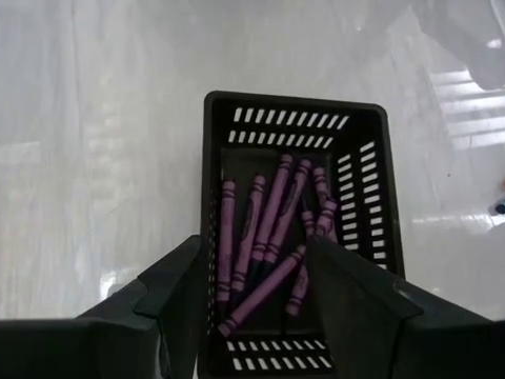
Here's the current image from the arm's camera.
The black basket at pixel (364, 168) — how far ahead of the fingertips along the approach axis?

4.5 in.

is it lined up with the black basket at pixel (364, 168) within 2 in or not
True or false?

False.

